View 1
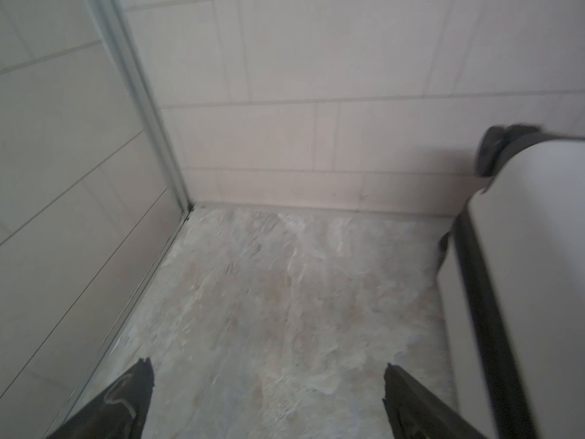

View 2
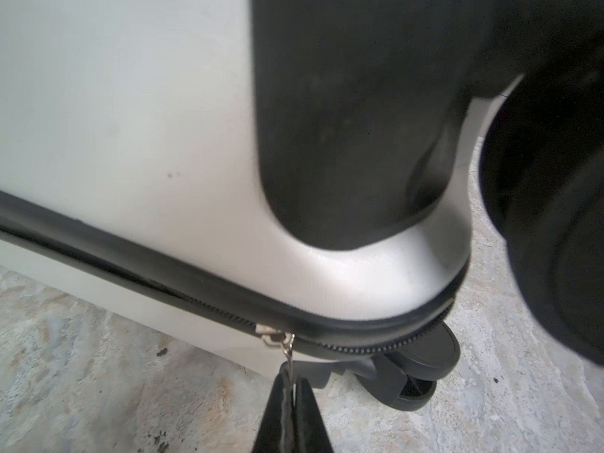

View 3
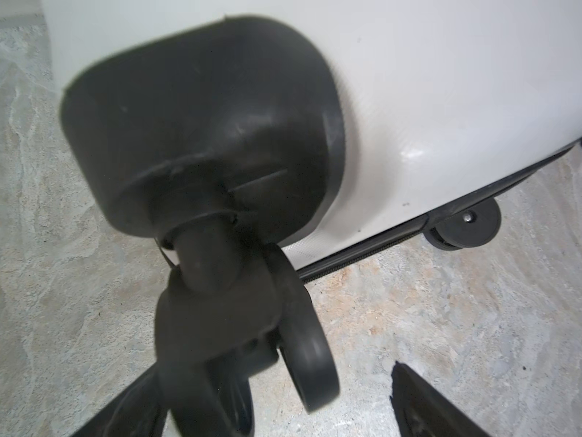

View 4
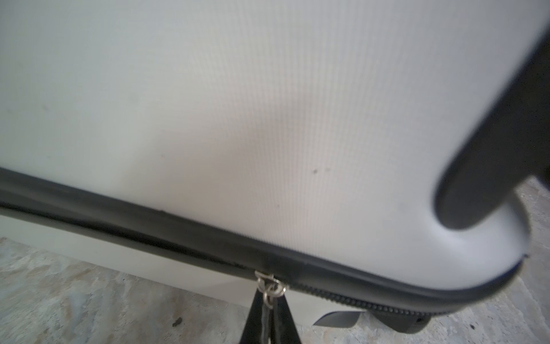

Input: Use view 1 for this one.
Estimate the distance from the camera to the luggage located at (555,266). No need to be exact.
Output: Judging by eye, the luggage located at (555,266) is 19 cm from the camera.
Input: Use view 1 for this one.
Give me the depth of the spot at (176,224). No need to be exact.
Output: The image puts the spot at (176,224) at a depth of 55 cm.
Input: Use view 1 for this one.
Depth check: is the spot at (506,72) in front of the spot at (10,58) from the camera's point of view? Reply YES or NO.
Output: NO
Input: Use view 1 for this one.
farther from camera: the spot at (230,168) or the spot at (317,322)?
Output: When the spot at (230,168) and the spot at (317,322) are compared by camera distance, the farther is the spot at (230,168).
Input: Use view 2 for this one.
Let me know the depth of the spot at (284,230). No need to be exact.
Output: The distance from the camera to the spot at (284,230) comes out to 6 cm.
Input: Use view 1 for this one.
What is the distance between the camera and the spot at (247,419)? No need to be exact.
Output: Relative to the camera, the spot at (247,419) sits at a depth of 27 cm.
